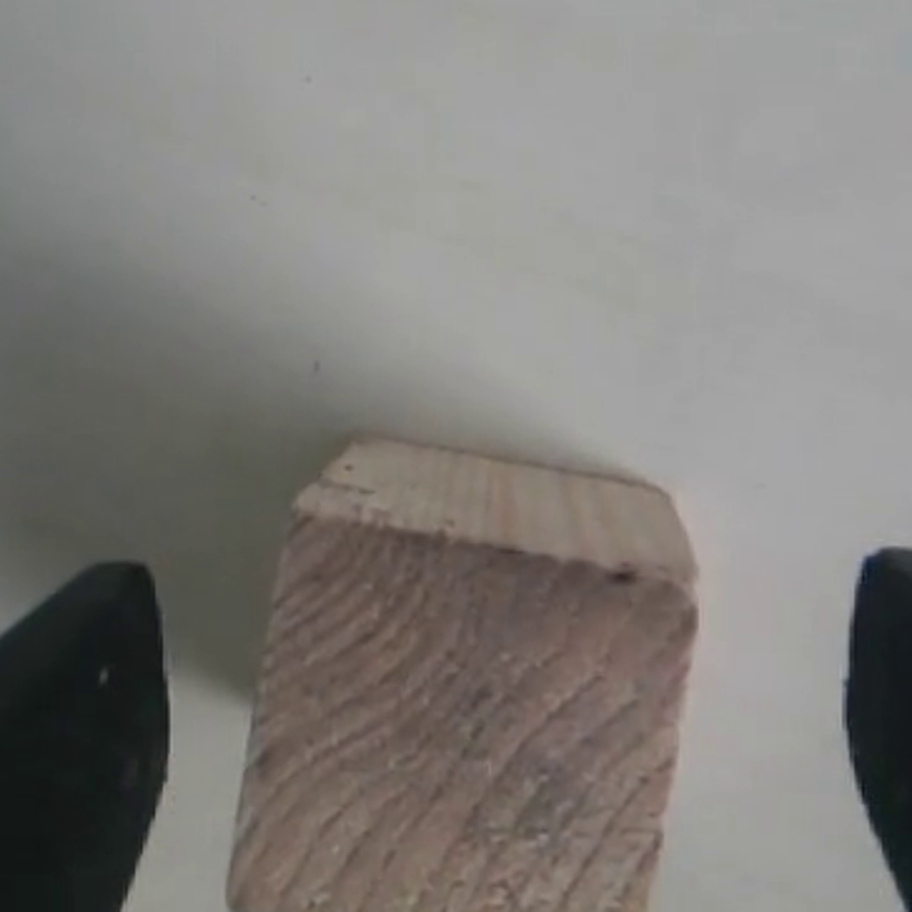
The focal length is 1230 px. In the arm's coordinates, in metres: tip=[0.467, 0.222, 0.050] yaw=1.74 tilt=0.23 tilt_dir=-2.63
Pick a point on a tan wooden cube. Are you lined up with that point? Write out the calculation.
Tan wooden cube: at (459, 760)
Going straight down, the gripper lands at: (519, 559)
Gap right in the picture ≈ -0.006 m
Gap up in the picture ≈ -0.024 m
Picture right, in the arm's axes = (cos(yaw), sin(yaw)) = (cos(1.74), sin(1.74)) = (-0.168, 0.986)
Picture up, in the arm's axes = (-sin(yaw), cos(yaw)) = (-0.986, -0.168)
Move = gap right · picture right + gap up · picture up = -0.006 · (-0.168, 0.986) + (-0.024) · (-0.986, -0.168) = (0.025, -0.002) m
New position = tip + move = (0.467, 0.222) + (0.025, -0.002) = (0.492, 0.220) m
Length of the move = √(0.025² + (-0.002)²) = 0.025 m
Lined up (within 0.02 m)? 0.025 ≥ 0.02, so no
